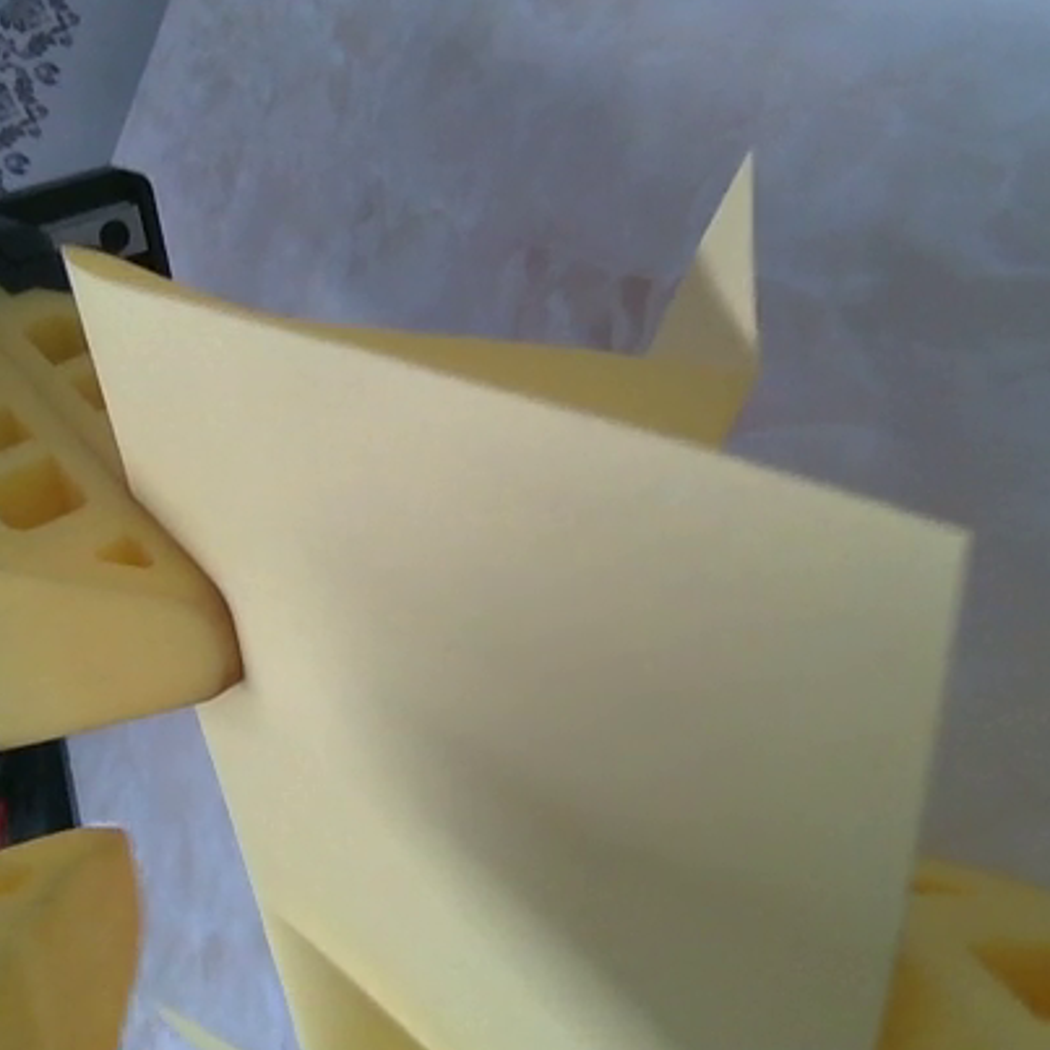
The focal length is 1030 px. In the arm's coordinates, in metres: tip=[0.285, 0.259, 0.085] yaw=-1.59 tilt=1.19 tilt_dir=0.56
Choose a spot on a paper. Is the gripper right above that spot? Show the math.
Paper: pixel (569, 746)
Going straight down, the gripper lands at: (467, 883)
Gap right in the image ≈ 0.023 m
Gap up in the image ≈ 0.007 m
Image right, in the arm's axes = (cos(yaw), sin(yaw)) = (cos(-1.59), sin(-1.59)) = (-0.019, -1.000)
Image up, in the arm's axes = (-sin(yaw), cos(yaw)) = (1.000, -0.019)
Move = gap right * image right + gap up * image up = 0.023 * (-0.019, -1.000) + 0.007 * (1.000, -0.019) = (0.007, -0.023) m
Goal = tip + move = (0.285, 0.259) + (0.007, -0.023) = (0.292, 0.236) m
Distance to move = sqrt(0.007^2 + (-0.023)^2) = 0.024 m
Lined up (within 0.02 m)? 0.024 >= 0.02, so no
